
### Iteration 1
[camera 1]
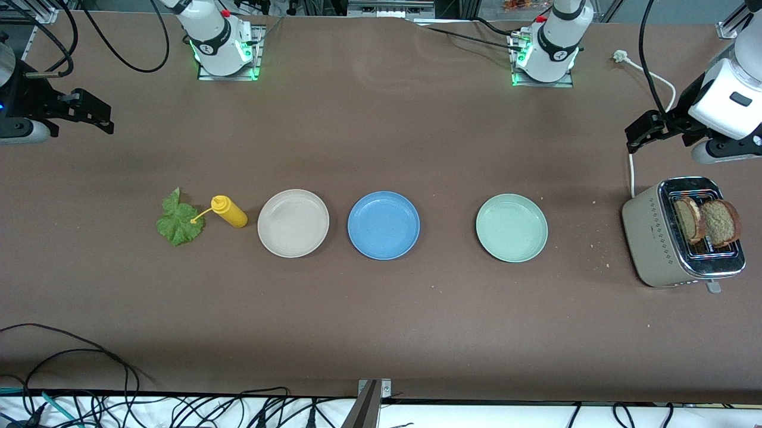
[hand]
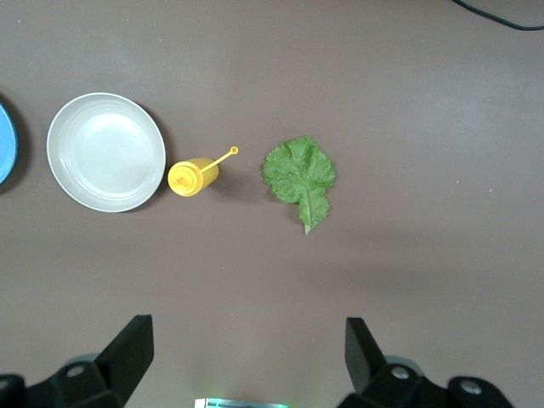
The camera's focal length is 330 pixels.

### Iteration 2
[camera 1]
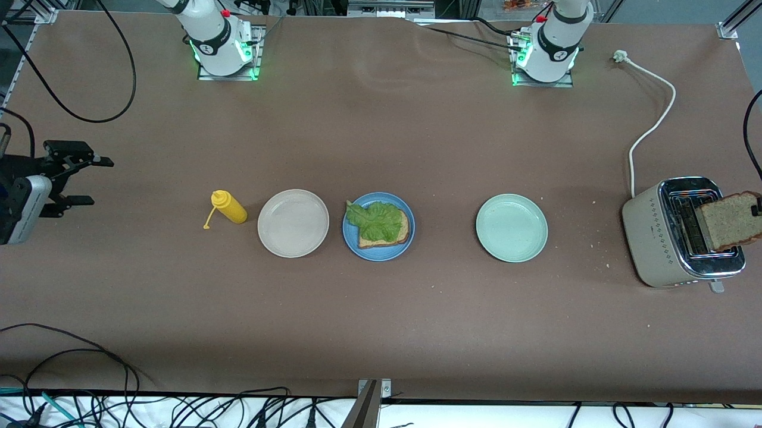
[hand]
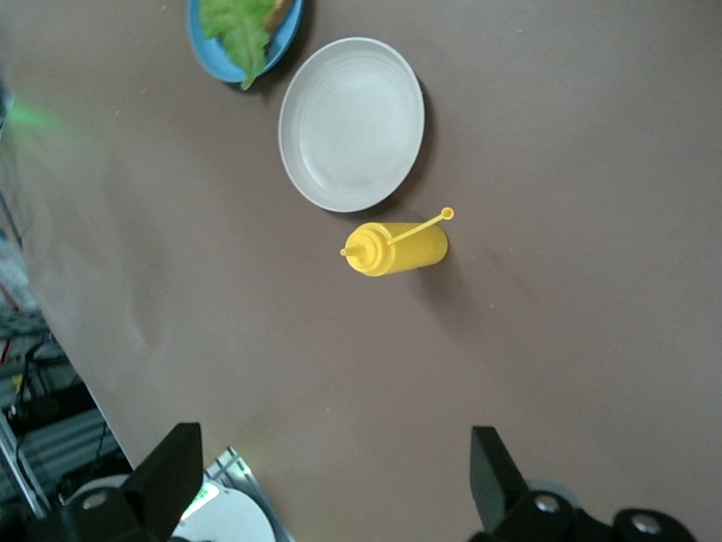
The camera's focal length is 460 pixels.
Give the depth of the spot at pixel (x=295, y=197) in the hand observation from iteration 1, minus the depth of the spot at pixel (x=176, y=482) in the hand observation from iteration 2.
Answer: 443 mm
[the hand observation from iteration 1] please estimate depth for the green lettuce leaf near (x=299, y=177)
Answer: 571 mm
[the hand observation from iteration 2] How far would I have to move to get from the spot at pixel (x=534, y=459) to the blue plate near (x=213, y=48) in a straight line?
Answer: 658 mm
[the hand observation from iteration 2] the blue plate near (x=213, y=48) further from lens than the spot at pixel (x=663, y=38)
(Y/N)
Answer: Y
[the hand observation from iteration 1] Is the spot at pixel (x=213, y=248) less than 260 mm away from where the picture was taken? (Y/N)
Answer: N
